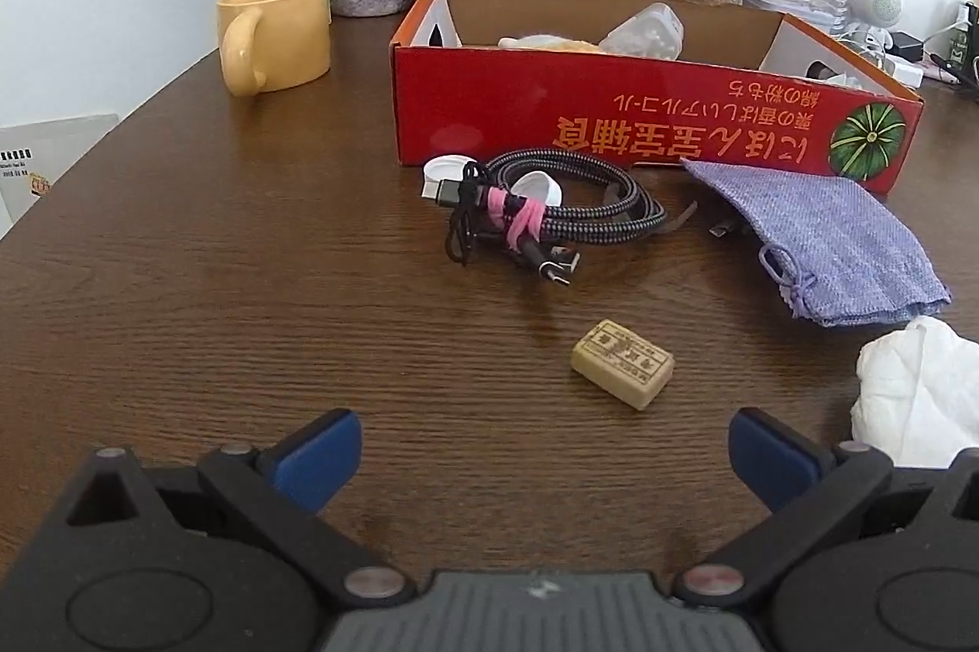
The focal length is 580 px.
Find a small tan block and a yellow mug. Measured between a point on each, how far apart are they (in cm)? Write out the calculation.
Small tan block: at (611, 356), depth ≈ 19.8 cm
Yellow mug: at (271, 28), depth ≈ 37.4 cm
Gap in the image plane ≈ 31.3 cm
Depth gap = 37.4 - 19.8 = 17.6 cm
Straight-line distance = √(gap in the image plane² + depth gap²) = √(31.3² + 17.6²) = 35.9 cm
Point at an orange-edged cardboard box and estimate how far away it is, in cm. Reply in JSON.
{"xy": [740, 97], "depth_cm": 29.8}
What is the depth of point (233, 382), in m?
0.186
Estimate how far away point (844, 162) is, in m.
0.328
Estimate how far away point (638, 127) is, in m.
0.307
